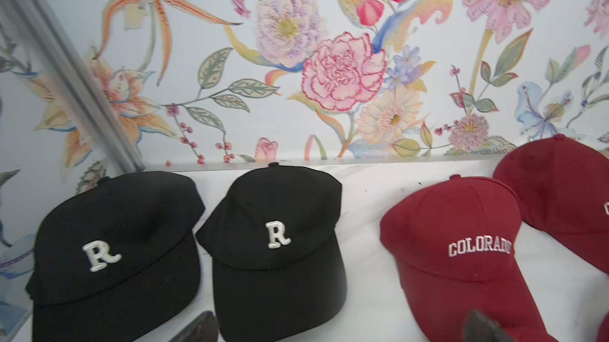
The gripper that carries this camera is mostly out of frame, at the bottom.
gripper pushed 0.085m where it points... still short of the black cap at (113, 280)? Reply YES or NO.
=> YES
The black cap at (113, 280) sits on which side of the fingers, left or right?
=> left
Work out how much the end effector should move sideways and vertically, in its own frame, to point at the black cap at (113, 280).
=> left 0.267m; down 0.138m
